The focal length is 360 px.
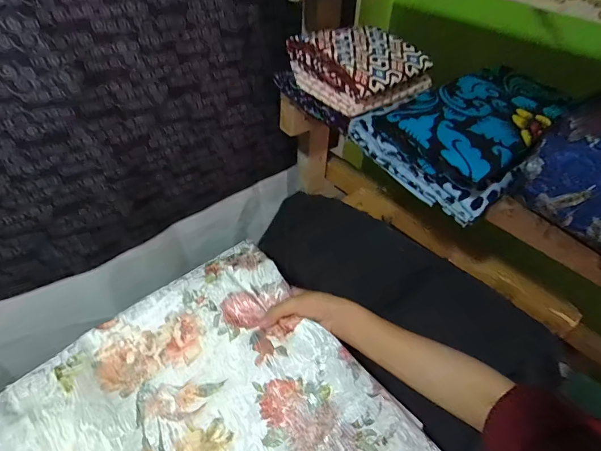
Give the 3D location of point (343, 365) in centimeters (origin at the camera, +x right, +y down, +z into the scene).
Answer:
(5.1, 16.4, 42.3)

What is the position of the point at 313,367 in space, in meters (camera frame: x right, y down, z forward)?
(0.016, 0.165, 0.421)

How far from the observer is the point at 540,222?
42.2 centimetres

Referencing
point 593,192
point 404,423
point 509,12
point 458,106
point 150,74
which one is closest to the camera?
point 593,192

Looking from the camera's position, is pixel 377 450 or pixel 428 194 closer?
pixel 377 450

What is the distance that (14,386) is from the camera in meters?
0.403

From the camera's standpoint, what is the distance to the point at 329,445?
0.382 meters

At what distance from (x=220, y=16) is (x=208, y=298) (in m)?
0.428

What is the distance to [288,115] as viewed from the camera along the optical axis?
63.3 centimetres

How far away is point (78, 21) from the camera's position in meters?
0.439

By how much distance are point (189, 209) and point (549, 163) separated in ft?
1.974

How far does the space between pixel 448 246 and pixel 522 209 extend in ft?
0.829

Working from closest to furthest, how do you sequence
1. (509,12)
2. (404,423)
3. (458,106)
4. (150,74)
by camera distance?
(404,423)
(458,106)
(150,74)
(509,12)

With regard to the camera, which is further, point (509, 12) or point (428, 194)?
point (509, 12)

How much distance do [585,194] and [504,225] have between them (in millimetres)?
88

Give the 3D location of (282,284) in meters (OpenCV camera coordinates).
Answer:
(-0.024, 0.079, 0.479)

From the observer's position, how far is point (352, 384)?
0.413 m

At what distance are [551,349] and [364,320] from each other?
1.180 feet

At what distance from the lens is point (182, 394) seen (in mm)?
429

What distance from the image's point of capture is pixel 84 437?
0.369 m

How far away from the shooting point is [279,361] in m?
0.429

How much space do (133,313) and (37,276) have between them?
23.6 cm

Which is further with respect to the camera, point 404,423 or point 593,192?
point 404,423
